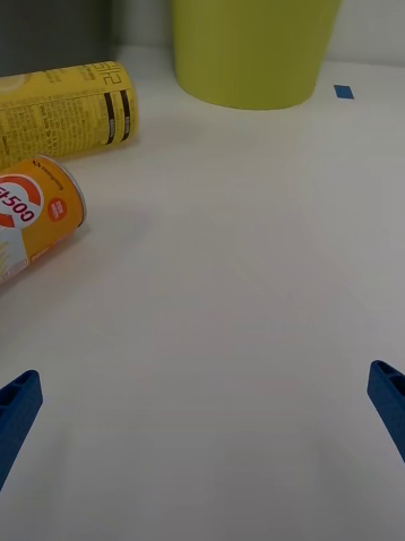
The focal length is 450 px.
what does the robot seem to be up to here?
probably picking up drink containers
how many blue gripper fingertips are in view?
two
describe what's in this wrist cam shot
A white surface with an orange-and-white can and a yellow can-like container lying on the left, a yellow-green bin-like object at the back, a small blue square near it, and blue gripper tips at both sides.
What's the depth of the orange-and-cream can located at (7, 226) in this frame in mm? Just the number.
229
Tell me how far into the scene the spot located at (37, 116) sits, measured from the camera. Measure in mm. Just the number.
312
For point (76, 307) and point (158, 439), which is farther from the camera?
point (76, 307)
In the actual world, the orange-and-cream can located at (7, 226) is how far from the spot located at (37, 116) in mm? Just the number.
121
